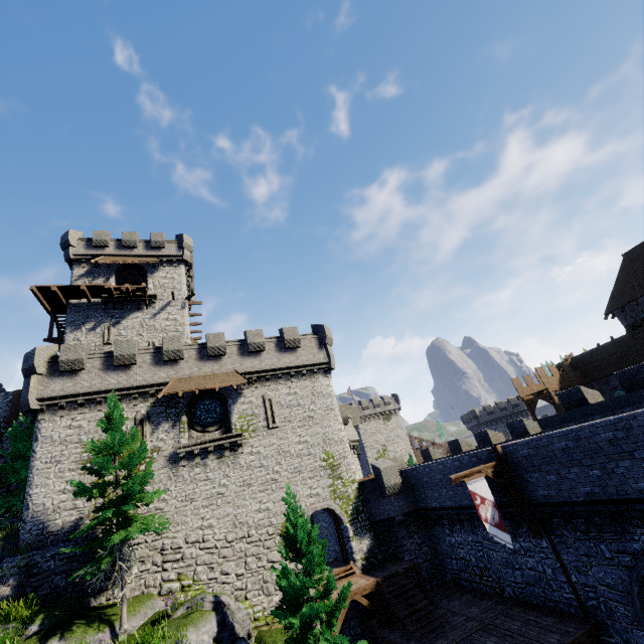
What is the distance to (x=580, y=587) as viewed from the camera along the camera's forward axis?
13562 mm

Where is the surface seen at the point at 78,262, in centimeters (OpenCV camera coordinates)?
(-2340, -576, 3100)

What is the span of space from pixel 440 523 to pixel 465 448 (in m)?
5.70

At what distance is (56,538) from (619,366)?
4648 centimetres

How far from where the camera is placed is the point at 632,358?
31.0 meters

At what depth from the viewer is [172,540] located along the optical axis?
60.0ft

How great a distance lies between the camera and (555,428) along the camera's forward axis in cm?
1706

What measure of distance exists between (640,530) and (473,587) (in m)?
11.2

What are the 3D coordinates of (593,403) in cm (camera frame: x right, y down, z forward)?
(1361, 406, 1616)

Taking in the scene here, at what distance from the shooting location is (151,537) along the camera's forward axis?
59.4 feet

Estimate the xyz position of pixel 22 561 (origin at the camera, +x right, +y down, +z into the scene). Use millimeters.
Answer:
(-14781, 11849, 15898)

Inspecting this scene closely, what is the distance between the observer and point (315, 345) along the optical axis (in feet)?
90.6

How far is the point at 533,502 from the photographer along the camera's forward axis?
14.6m

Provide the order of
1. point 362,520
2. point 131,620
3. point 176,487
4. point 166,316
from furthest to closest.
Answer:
1. point 166,316
2. point 362,520
3. point 176,487
4. point 131,620

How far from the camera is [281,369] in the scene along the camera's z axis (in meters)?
25.6

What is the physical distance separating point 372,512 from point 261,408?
1077 cm

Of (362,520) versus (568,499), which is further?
(362,520)

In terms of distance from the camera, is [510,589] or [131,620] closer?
[131,620]

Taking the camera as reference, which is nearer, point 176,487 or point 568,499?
point 568,499

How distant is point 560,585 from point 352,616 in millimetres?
11336

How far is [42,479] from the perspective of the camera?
18.2 m

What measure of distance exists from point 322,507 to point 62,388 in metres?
18.5

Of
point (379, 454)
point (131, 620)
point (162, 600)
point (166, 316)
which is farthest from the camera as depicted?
point (379, 454)
